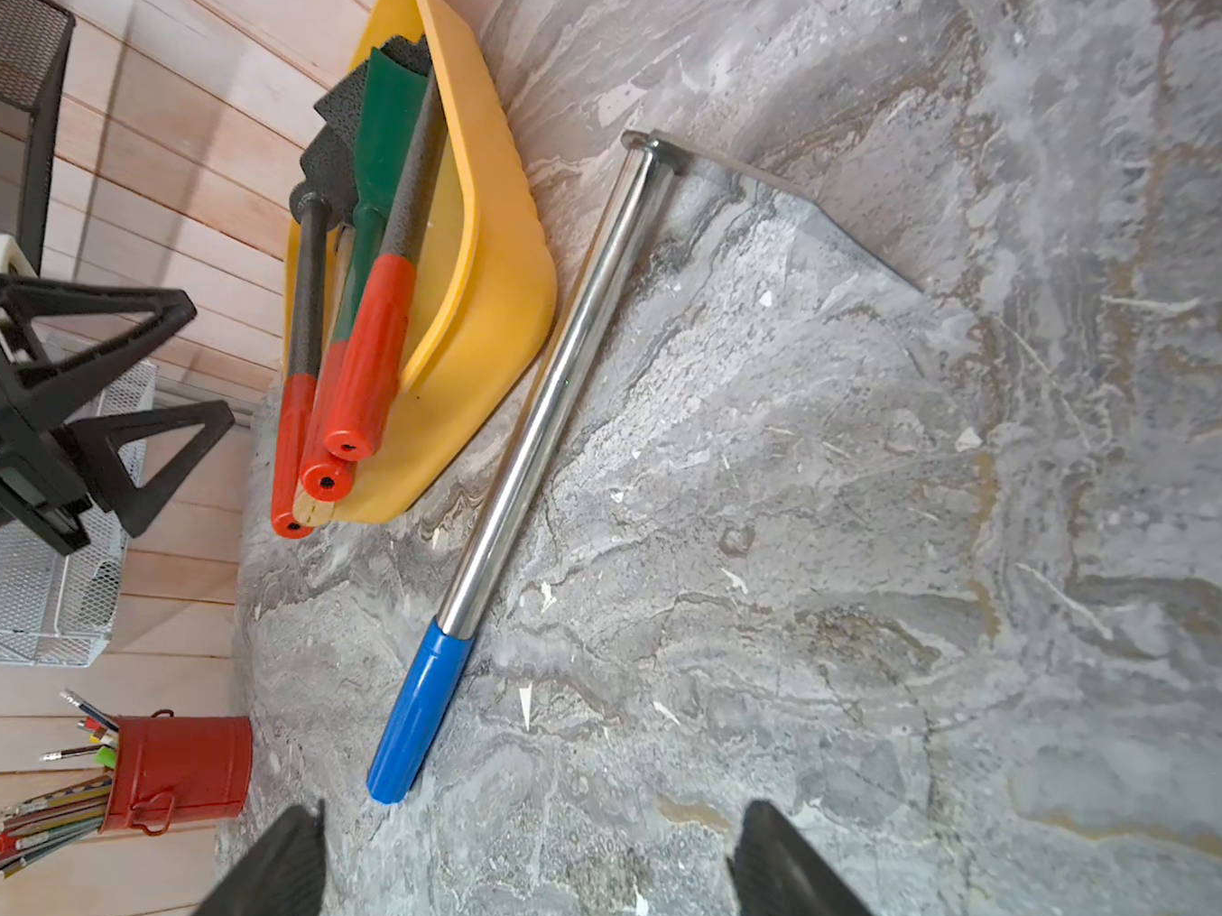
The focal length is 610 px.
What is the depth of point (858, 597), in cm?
18.9
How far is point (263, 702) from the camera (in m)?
0.622
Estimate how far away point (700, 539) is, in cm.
23.9
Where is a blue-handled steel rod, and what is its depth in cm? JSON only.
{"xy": [659, 158], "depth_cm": 26.4}
